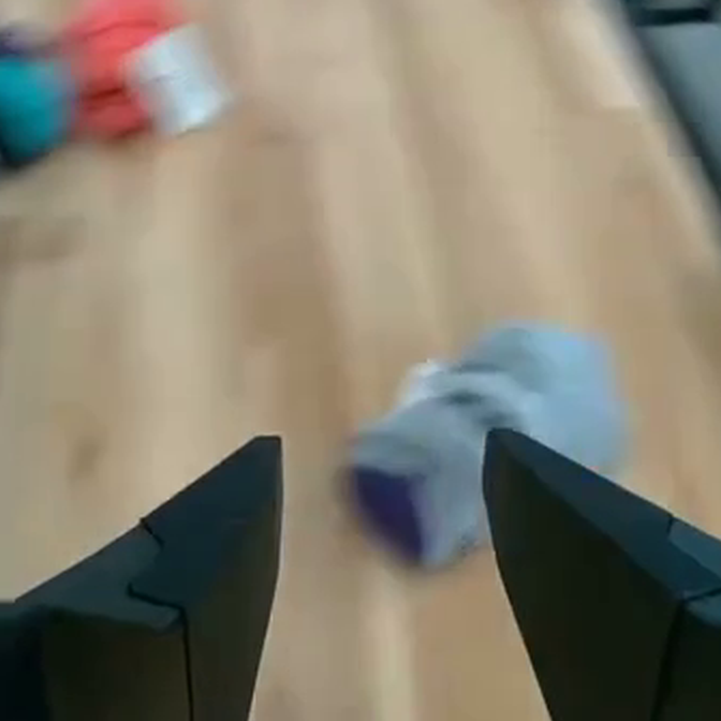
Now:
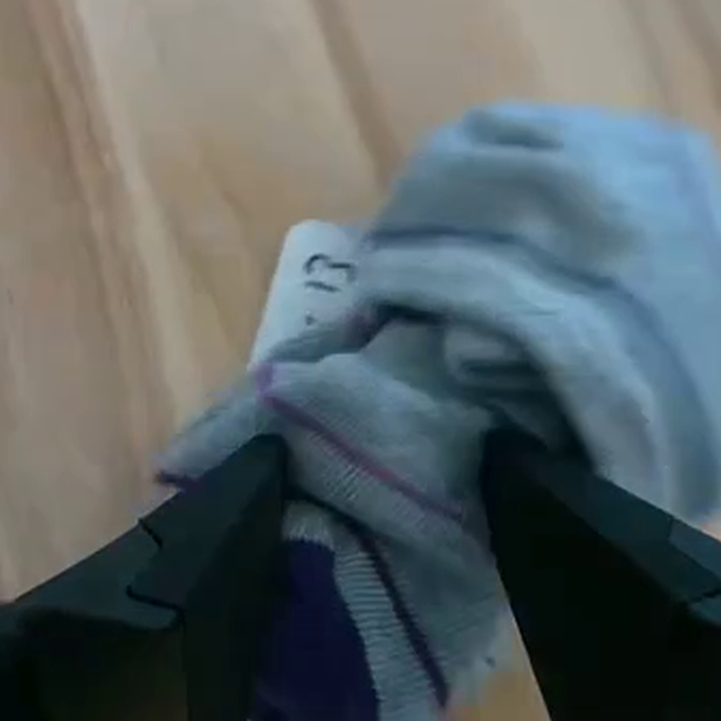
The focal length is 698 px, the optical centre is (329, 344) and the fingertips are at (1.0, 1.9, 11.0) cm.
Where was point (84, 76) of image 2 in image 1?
[337, 289]
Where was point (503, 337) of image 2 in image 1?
[503, 411]
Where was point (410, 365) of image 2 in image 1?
[458, 422]
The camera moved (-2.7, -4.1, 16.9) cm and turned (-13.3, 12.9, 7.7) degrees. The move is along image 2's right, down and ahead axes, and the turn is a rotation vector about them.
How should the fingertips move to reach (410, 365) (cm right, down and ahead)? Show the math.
Same point in image 1: (458, 422)
Lens distortion: small
Without the rotation = (458, 422) rotated by (13.3, -12.9, -7.7) degrees = (298, 252)
Disparity in y = 252 - 365 = -113 px
Pixels from centre = 252 - 344 = -92 px
Depth = (focal length · move down - pixels from centre · move ahead) / disparity = (698 · (-4.1) - (-92) · 16.9) / (-113) = (-2861.8 - (-1554.8)) / (-113) = -1307 / (-113) = 11.6 cm
Right of the camera = (x - centre x) · depth / focal length = (410 - 329) · 11.6 / 698 = 1.3 cm
Down from the camera = (y - centre y) · depth / focal length = (365 - 344) · 11.6 / 698 = 0.3 cm
Offset = (right, down, depth) - fingertips = (1.3, 0.3, 11.6) - (1.0, 1.9, 11.0) = (0.3, -1.6, 0.6) cm
Would closing now pinch that exact spot? maybe
